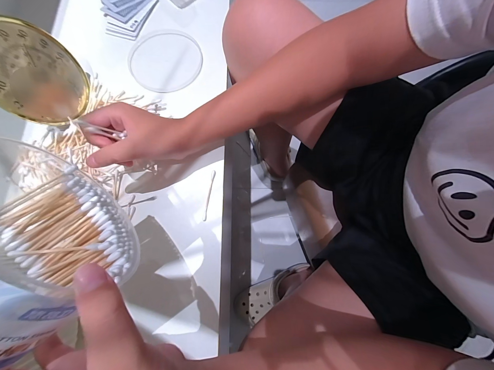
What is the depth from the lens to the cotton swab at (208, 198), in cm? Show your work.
Opposite edges: (214, 170), (204, 221)
Physical size across the view ≈ 7.3 cm
Apparent size = √((214 - 204)² + (221 - 170)²) = 52 px
Focal length ≈ 210 px
Depth = focal length × physical size / apparent size = 210 × 7.3 / 52 = 29.5 cm
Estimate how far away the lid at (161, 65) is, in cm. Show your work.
Opposite edges: (128, 61), (202, 61)
Physical size across the view ≈ 12.3 cm
Apparent size = 202 - 128 = 74 px
Depth = focal length × physical size / apparent size = 210 × 12.3 / 74 = 34.9 cm
